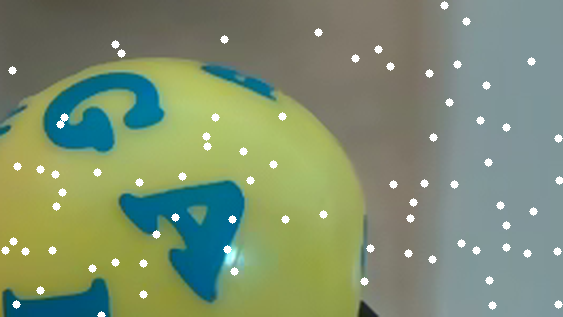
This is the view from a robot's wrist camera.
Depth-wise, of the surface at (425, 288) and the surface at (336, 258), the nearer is the surface at (336, 258).
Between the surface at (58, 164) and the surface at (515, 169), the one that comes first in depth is the surface at (58, 164).
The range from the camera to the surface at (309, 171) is 7.9 centimetres.
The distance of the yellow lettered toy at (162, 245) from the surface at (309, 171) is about 2.0 centimetres.
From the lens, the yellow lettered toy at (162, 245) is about 6.7 centimetres away.
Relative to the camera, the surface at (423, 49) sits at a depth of 28.2 centimetres.
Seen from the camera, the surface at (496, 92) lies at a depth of 24.1 centimetres.
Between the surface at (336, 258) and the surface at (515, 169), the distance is 16.8 centimetres.
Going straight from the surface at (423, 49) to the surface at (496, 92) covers 4.8 centimetres.
